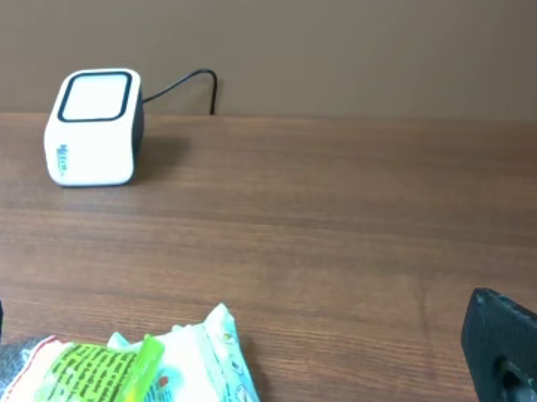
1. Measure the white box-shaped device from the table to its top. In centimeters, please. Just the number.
8.5
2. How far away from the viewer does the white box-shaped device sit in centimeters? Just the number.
48.0
